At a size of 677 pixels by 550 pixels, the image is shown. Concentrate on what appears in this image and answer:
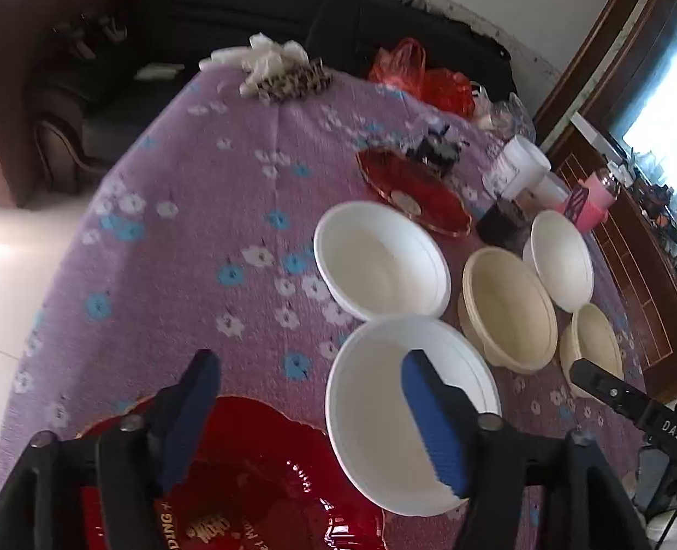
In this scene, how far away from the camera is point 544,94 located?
152.9 centimetres

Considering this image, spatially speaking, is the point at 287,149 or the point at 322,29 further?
the point at 322,29

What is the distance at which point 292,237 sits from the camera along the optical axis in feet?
1.031

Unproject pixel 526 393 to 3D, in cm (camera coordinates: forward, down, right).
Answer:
(31.6, 13.1, 21.1)

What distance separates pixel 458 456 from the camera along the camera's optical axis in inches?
2.68

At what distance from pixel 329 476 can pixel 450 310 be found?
0.718 ft

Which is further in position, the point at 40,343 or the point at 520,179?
the point at 520,179

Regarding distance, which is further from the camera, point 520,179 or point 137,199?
point 520,179

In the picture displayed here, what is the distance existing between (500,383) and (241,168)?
35.8 cm

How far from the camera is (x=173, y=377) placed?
0.207 meters

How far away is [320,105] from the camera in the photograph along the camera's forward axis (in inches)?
18.98

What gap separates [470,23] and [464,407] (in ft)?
6.140

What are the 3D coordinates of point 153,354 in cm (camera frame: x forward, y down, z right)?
(20.8, 5.8, -13.0)

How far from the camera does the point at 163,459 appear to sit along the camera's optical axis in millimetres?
61

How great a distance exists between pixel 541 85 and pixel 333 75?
170.8 cm

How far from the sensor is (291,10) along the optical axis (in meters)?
1.043

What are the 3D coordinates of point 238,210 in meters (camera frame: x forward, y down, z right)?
(0.306, -0.061, -0.094)

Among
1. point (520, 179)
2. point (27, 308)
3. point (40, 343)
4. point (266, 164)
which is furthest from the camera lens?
point (27, 308)

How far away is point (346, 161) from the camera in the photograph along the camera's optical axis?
419 millimetres

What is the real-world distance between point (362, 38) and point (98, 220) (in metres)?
1.326

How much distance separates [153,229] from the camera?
0.255 m

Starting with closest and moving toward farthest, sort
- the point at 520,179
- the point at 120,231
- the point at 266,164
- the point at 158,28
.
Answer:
the point at 120,231
the point at 266,164
the point at 520,179
the point at 158,28

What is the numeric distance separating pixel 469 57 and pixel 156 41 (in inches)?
53.86
